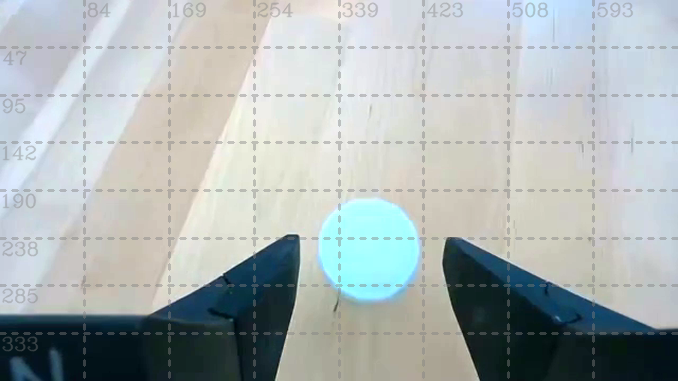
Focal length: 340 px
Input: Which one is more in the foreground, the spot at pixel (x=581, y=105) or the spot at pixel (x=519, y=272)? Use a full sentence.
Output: In the comparison between the spot at pixel (x=581, y=105) and the spot at pixel (x=519, y=272), the closer to the camera is the spot at pixel (x=519, y=272).
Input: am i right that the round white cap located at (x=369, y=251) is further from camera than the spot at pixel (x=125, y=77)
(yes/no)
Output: No.
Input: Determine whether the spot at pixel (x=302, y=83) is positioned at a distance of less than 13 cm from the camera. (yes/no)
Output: No.
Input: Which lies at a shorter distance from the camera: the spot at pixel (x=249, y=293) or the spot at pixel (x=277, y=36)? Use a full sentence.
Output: Between the spot at pixel (x=249, y=293) and the spot at pixel (x=277, y=36), the one closer to the camera is the spot at pixel (x=249, y=293).
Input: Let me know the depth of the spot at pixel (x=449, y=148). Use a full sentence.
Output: The depth of the spot at pixel (x=449, y=148) is 16.7 cm.
